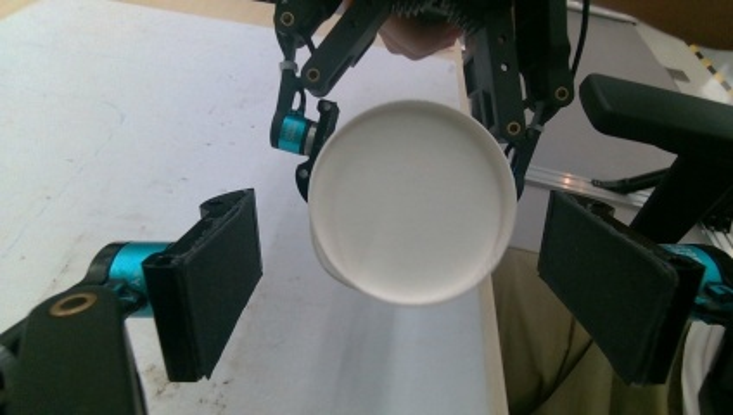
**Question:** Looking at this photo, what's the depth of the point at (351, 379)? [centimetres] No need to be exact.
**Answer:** 21 centimetres

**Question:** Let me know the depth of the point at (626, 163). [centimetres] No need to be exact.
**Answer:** 145 centimetres

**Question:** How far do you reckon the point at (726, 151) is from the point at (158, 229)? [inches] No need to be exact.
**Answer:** 18 inches

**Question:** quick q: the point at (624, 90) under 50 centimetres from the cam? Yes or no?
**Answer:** yes

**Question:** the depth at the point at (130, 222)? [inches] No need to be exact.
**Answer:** 10 inches

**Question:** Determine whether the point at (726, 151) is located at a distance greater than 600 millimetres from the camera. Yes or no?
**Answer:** no

